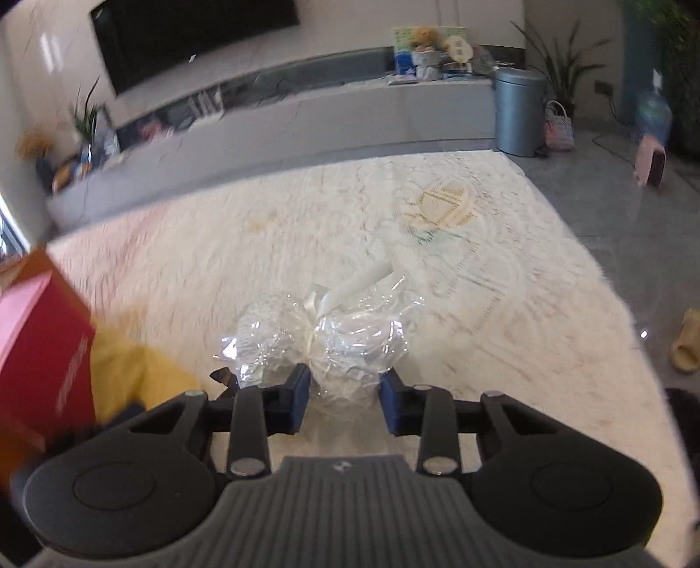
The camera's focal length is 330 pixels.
greater camera distance (point (x=180, y=40), point (x=542, y=221)) ... point (x=180, y=40)
greater camera distance (point (x=608, y=426), point (x=563, y=189)) ... point (x=563, y=189)
greater camera distance (point (x=447, y=366), point (x=393, y=249)) ... point (x=393, y=249)
point (x=176, y=294) distance to camera ... 12.0 inches
3D distance between point (x=542, y=221) and point (x=180, y=40) ... 70.8 inches
